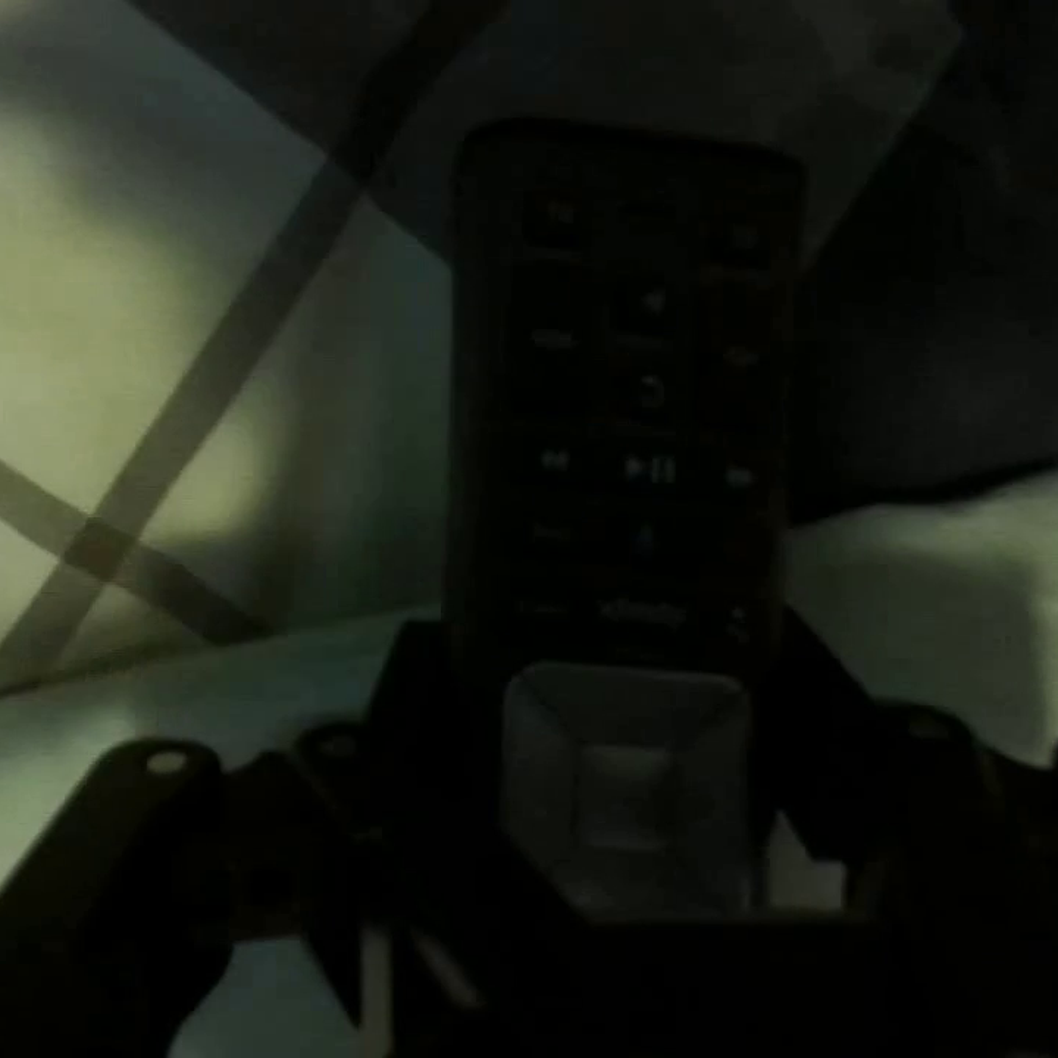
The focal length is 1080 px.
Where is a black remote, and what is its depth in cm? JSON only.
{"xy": [625, 229], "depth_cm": 14.0}
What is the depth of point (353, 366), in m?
0.186
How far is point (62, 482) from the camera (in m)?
0.185
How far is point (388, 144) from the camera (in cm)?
17.7
